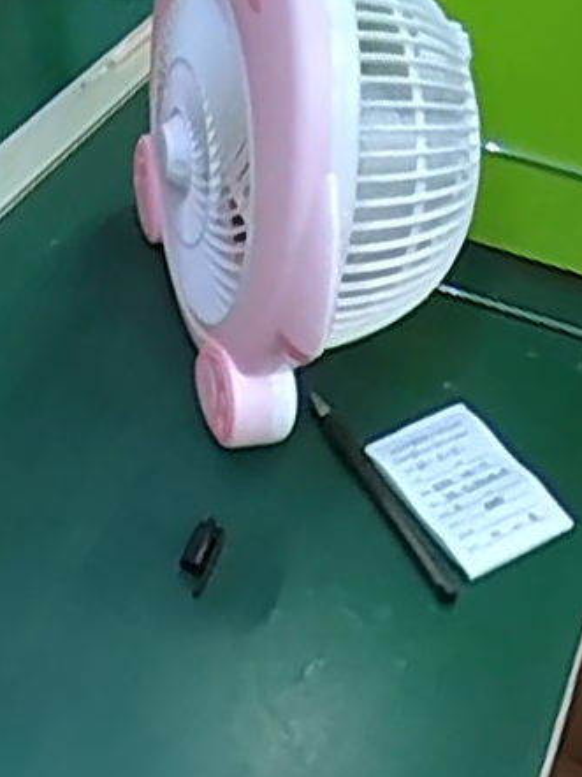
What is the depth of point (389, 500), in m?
0.61
